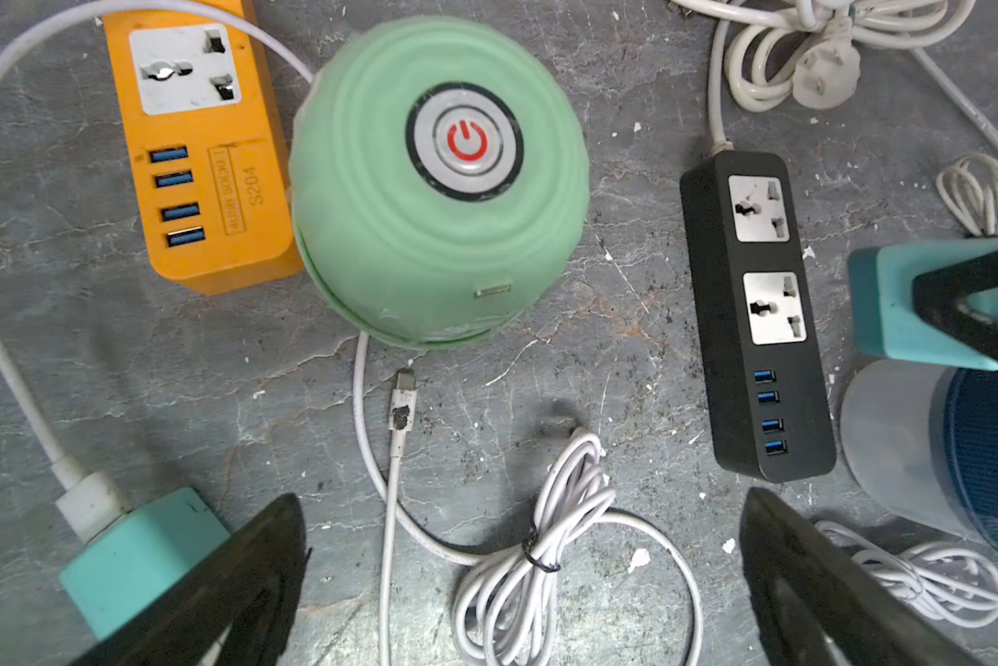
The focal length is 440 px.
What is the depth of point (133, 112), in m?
0.168
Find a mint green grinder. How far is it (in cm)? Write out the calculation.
Location: (441, 184)
Edge pixels: (291, 182), (588, 182)
Span in the image = 588 - 291 = 297 px
Actual span ≈ 7.5 cm
Distance from the camera = focal length · actual span / span in the image = 440 · 7.5 / 297 = 11.1 cm
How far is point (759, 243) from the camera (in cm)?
23.6
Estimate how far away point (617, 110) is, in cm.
26.2
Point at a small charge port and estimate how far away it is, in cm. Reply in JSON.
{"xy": [493, 288], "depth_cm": 10.8}
